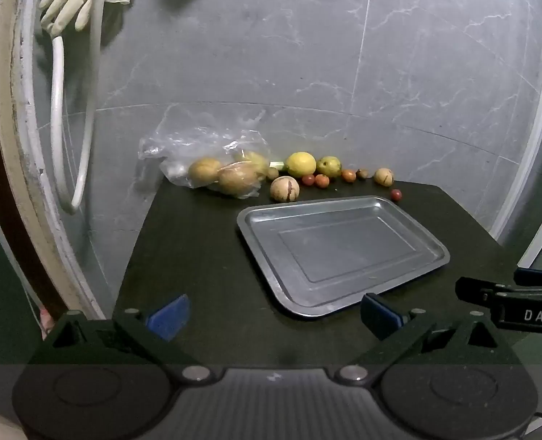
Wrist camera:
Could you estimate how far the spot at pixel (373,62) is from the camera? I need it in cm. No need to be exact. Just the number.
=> 47
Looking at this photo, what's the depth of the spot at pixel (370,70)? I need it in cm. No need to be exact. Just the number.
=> 47
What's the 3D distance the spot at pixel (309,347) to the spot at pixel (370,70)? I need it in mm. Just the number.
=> 522
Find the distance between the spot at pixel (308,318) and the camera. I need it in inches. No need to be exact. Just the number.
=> 11
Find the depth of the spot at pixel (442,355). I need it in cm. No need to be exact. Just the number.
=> 6
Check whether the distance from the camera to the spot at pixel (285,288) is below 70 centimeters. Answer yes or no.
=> yes
